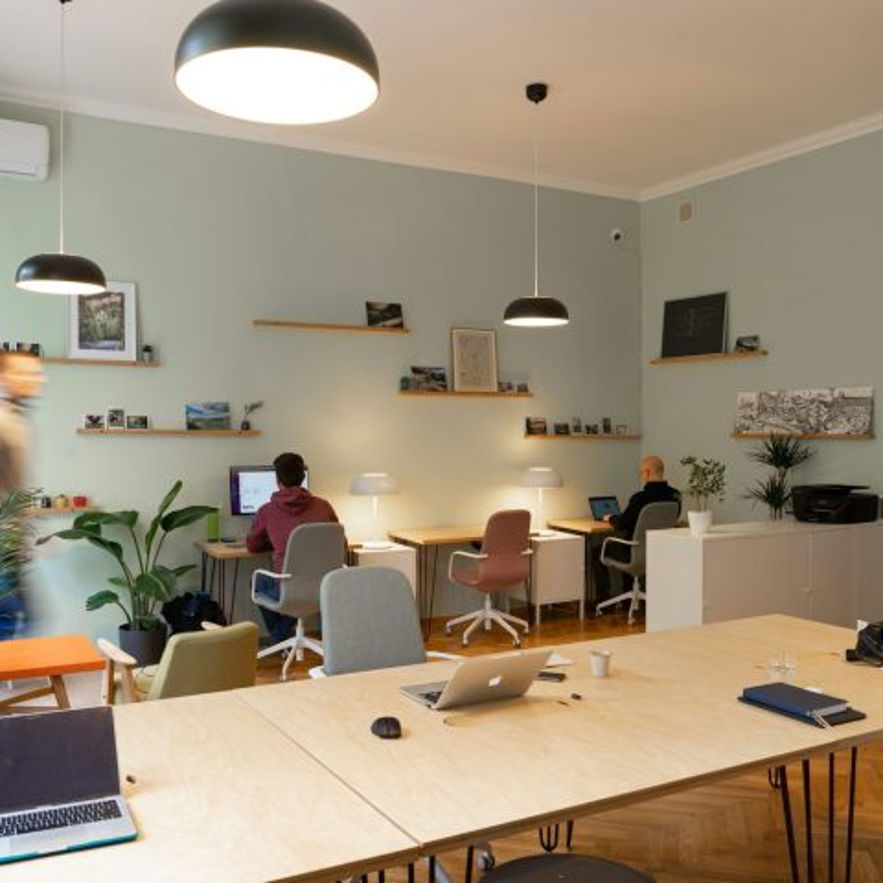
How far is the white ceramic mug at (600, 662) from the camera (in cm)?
269.3
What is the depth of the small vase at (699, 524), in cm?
528.1
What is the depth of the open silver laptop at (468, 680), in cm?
237.0
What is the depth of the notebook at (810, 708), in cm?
234.2
